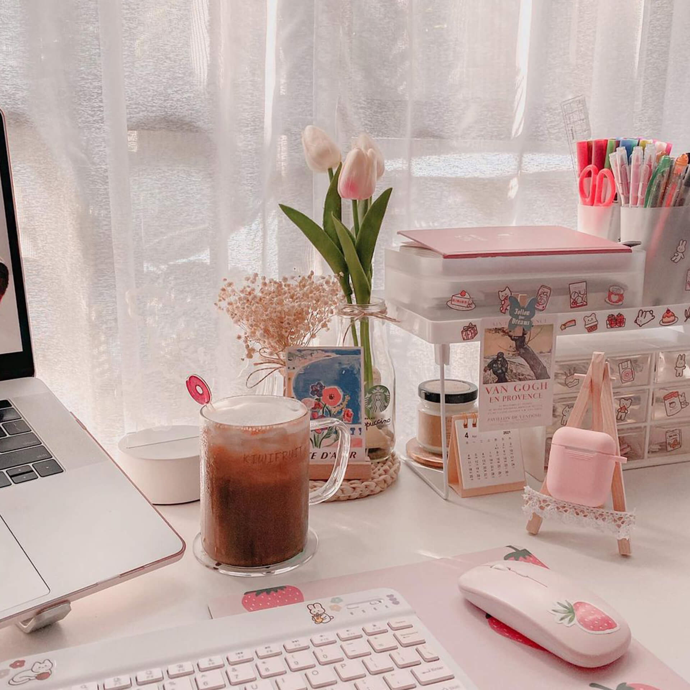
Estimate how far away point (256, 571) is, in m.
0.750
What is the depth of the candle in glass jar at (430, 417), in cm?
103.3
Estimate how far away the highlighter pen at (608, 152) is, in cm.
104.2
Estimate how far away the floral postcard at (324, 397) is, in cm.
92.3
